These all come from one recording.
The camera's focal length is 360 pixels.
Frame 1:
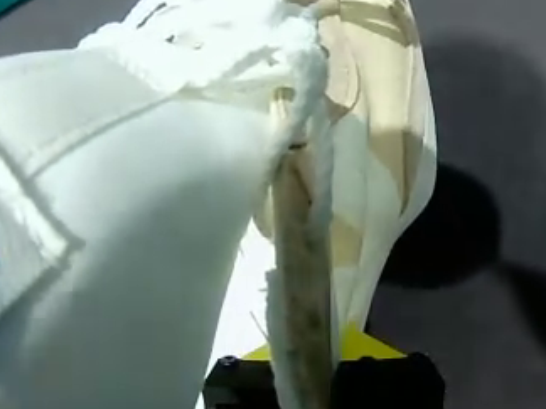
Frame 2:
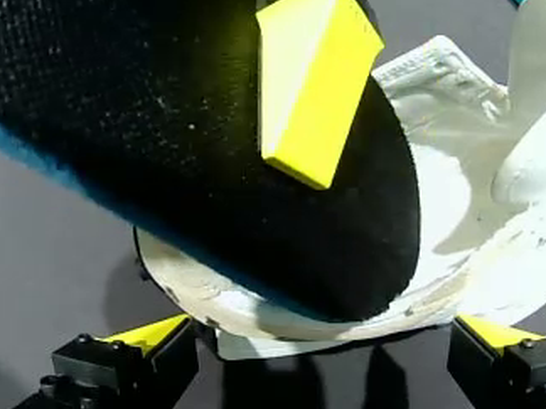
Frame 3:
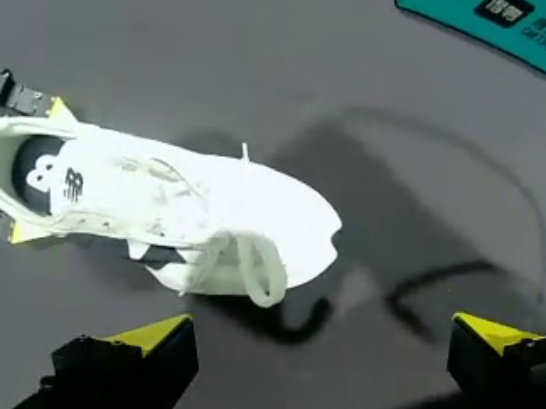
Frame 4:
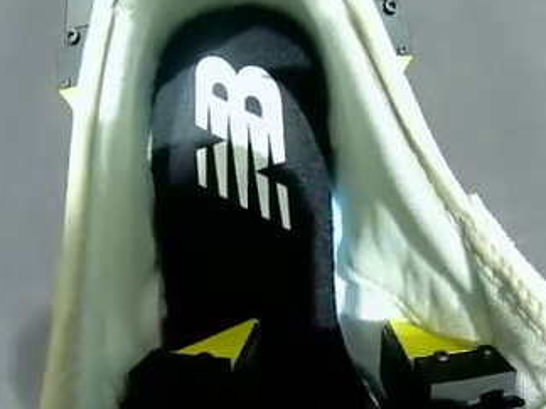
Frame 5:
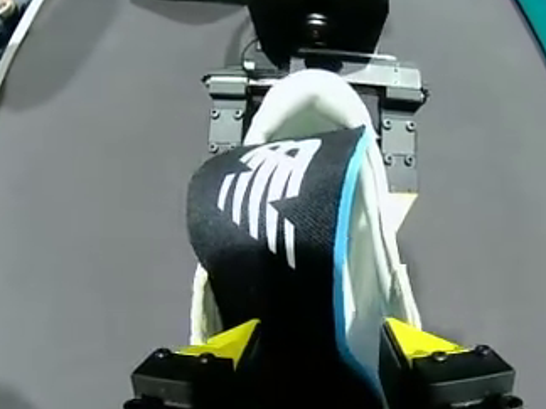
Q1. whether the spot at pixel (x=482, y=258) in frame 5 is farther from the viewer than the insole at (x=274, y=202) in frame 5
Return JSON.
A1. {"result": true}

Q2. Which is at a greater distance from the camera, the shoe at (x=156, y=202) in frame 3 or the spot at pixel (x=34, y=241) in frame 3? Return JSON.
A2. {"result": "spot at pixel (x=34, y=241) in frame 3"}

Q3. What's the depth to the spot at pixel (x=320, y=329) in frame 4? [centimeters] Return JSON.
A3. {"result_cm": 12.4}

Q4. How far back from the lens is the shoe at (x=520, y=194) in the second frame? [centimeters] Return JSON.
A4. {"result_cm": 8.7}

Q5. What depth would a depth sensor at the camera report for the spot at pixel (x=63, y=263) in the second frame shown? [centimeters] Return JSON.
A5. {"result_cm": 21.4}

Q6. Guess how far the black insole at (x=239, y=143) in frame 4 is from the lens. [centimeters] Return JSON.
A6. {"result_cm": 11.8}

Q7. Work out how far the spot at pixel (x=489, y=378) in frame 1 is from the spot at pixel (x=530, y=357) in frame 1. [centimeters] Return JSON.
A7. {"result_cm": 2.6}

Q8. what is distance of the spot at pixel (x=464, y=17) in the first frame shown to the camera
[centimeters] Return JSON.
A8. {"result_cm": 15.5}

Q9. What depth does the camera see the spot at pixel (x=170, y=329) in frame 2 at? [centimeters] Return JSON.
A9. {"result_cm": 10.6}

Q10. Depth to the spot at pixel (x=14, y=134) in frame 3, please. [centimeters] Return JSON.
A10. {"result_cm": 19.9}

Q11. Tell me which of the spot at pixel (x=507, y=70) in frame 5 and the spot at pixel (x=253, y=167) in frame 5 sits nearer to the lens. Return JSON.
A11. {"result": "spot at pixel (x=253, y=167) in frame 5"}

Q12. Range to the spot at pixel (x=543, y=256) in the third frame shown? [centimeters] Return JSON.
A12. {"result_cm": 34.0}

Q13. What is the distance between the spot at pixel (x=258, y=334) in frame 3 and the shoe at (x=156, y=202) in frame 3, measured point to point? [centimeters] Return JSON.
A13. {"result_cm": 15.4}

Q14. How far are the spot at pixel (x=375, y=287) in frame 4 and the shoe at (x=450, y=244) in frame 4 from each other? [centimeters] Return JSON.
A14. {"result_cm": 3.6}

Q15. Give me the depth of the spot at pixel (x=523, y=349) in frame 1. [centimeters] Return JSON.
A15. {"result_cm": 14.9}

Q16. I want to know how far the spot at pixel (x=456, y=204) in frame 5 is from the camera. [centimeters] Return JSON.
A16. {"result_cm": 23.7}

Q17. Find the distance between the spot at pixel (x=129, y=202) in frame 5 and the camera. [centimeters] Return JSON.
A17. {"result_cm": 25.6}

